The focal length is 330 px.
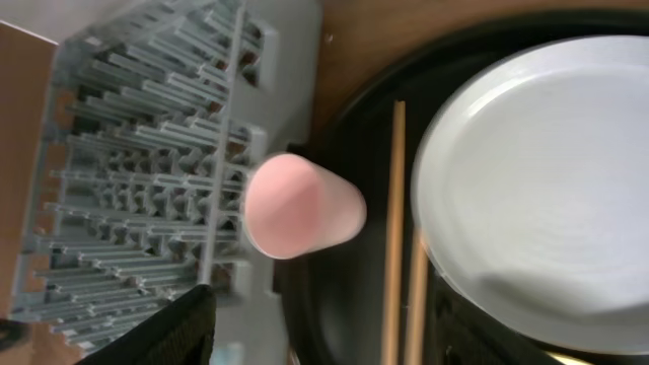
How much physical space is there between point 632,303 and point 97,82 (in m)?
0.738

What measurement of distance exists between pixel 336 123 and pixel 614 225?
213mm

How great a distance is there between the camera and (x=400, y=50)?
0.303 metres

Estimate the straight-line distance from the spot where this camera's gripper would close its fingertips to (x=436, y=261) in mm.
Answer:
166

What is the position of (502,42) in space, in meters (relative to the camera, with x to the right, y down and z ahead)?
(0.134, -0.103, 0.242)

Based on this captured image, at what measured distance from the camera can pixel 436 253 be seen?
23.9 cm

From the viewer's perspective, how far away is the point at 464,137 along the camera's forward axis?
24.7cm

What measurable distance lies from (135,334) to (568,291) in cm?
24.3

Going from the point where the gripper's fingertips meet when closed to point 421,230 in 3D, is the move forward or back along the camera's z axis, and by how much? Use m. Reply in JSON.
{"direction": "forward", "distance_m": 0.150}

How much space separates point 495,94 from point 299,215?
0.174 metres

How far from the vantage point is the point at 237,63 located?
0.279 metres

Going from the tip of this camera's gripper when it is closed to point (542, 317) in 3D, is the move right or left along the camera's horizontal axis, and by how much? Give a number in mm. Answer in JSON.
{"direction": "right", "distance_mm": 140}

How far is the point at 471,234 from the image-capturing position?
0.243m

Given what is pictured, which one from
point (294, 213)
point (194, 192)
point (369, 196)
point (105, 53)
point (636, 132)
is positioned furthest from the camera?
point (105, 53)

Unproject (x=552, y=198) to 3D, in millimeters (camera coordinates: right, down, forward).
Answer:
(154, 11, 218)

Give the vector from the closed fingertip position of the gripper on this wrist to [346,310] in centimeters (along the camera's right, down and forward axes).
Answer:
(2.2, 8.0, 19.8)

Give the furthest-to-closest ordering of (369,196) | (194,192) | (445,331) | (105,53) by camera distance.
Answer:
(105,53), (194,192), (369,196), (445,331)

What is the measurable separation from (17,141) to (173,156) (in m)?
0.486

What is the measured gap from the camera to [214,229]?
0.868 ft

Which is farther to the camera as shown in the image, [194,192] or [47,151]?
[47,151]

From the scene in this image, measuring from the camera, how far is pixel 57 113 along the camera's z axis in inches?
22.10

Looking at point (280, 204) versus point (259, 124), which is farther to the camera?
point (259, 124)

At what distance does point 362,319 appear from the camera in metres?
0.284

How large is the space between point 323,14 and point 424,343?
1.103 feet

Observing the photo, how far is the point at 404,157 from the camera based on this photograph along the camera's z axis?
28.1cm

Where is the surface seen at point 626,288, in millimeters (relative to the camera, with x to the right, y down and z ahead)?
(179, 63, 192)

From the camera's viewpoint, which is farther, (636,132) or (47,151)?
(47,151)
